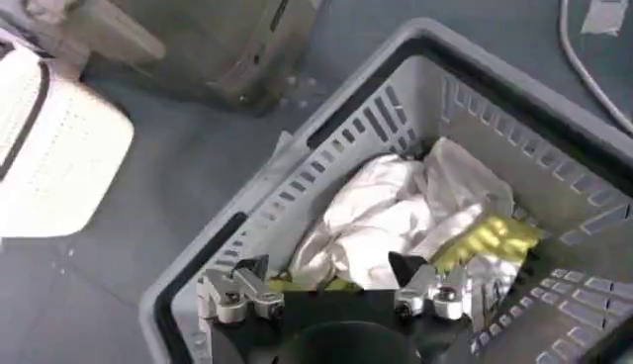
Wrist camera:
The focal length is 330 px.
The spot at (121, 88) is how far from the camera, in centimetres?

88.8 centimetres.

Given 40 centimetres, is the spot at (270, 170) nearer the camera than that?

Yes.

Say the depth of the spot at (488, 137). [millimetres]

339 millimetres.

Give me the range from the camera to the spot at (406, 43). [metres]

0.307 metres.

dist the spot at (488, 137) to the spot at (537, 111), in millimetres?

81 millimetres.

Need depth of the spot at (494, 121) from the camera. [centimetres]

30.8 centimetres.

